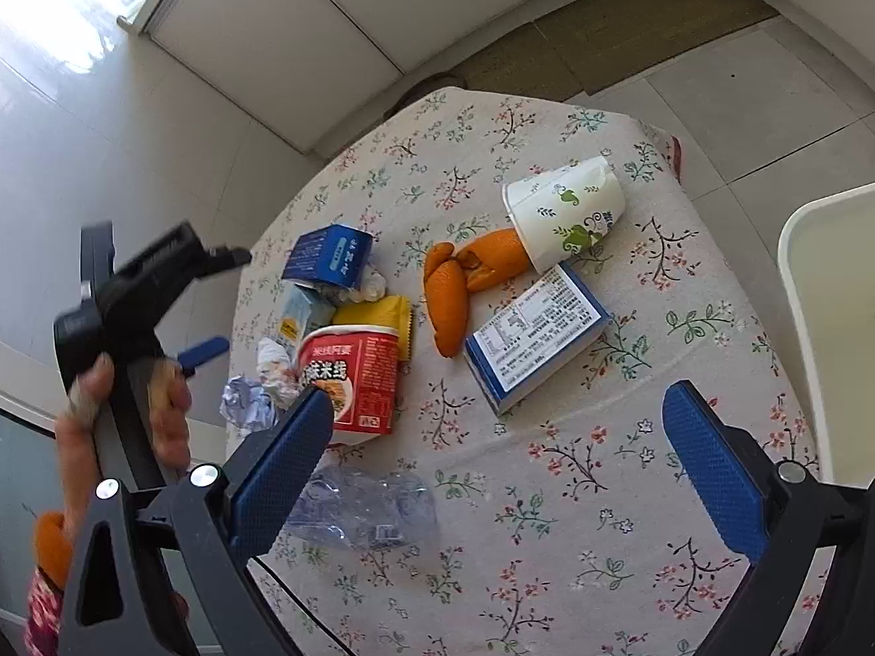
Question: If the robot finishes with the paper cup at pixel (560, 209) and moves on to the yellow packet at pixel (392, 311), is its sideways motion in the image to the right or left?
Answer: left

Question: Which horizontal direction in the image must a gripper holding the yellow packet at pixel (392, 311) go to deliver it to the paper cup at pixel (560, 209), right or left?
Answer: right

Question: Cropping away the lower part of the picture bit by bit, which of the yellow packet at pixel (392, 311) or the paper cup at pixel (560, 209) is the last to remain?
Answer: the paper cup

